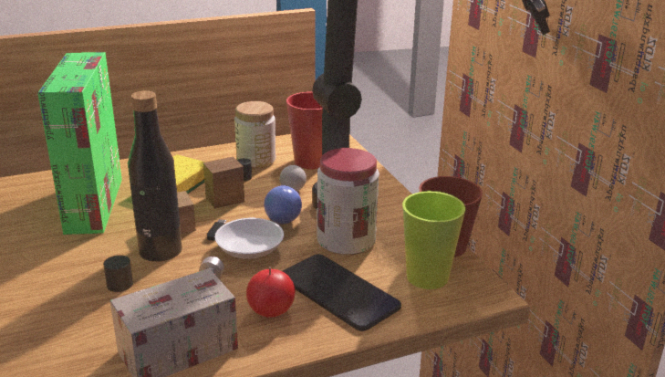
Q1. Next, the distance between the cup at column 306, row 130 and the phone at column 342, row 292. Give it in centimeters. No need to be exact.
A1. 37

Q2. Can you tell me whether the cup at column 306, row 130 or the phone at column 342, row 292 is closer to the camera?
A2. phone

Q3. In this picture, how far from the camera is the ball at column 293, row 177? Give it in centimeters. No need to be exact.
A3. 118

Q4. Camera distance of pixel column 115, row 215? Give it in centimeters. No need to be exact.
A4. 113

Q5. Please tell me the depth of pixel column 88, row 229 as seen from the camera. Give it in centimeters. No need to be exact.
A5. 108

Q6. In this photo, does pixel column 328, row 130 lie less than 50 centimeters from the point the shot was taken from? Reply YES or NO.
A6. NO

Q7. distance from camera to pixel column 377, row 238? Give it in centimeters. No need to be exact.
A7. 108

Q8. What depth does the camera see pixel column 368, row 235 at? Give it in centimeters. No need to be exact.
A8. 103

